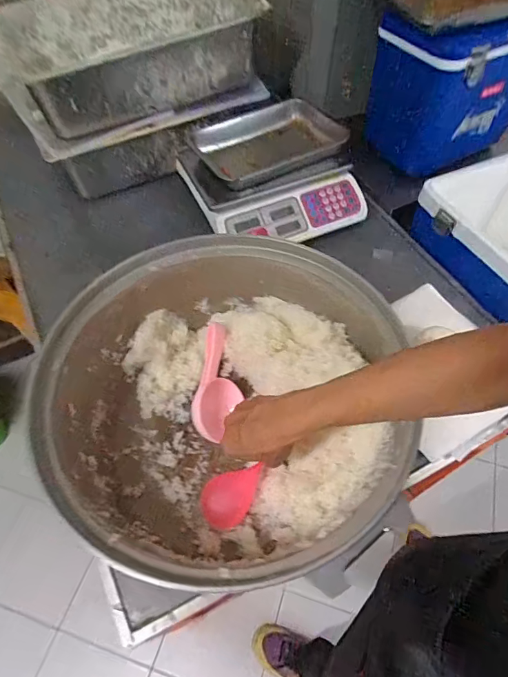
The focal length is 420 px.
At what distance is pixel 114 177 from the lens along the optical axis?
3.318 feet

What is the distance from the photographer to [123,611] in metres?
0.549

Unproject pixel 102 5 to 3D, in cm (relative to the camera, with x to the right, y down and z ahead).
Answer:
(-33.6, -73.7, 97.3)

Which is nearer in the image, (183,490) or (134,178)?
(183,490)

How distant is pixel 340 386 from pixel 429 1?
3.360 feet

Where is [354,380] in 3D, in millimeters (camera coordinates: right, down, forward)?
(105, 45, 435)

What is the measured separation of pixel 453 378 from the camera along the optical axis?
395 millimetres

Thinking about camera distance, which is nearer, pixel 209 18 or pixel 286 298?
pixel 286 298

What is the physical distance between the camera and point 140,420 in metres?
0.683

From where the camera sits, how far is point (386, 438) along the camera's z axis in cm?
51.6

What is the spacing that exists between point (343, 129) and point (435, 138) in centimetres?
23.1

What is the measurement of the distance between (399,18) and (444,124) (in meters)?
0.274

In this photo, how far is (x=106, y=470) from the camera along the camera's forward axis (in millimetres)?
612

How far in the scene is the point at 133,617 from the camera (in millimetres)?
542

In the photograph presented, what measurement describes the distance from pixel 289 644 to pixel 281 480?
84.8 cm

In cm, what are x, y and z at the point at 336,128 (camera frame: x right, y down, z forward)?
(20.0, -50.4, 103.6)

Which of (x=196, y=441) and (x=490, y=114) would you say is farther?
(x=490, y=114)

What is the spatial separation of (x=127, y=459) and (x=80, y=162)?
0.693 metres

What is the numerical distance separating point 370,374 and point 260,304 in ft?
1.056

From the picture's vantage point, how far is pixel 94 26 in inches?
39.08

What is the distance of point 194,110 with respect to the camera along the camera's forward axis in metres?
0.950

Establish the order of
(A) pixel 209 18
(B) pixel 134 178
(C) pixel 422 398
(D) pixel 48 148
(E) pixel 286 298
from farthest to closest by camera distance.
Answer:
(A) pixel 209 18, (B) pixel 134 178, (D) pixel 48 148, (E) pixel 286 298, (C) pixel 422 398

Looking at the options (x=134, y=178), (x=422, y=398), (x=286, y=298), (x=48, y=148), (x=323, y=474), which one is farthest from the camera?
(x=134, y=178)
